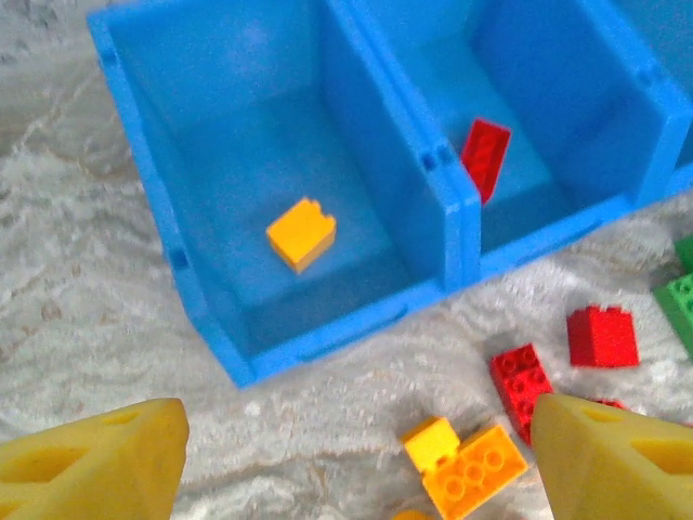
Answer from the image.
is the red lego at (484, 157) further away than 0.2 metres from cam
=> Yes
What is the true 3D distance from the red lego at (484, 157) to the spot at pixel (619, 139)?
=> ~0.092 metres
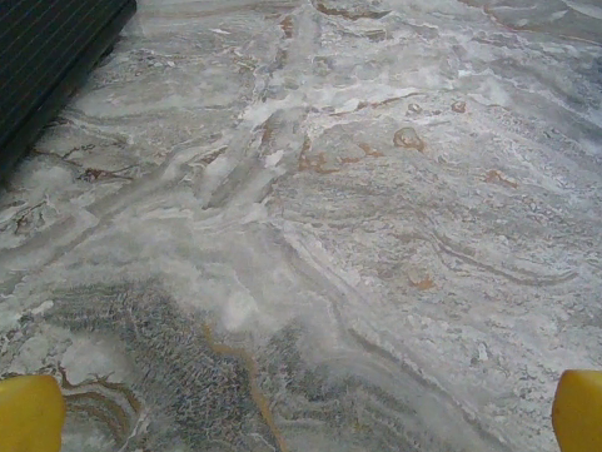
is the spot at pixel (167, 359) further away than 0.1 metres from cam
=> Yes
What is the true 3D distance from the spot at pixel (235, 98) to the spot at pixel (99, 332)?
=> ~0.132 metres
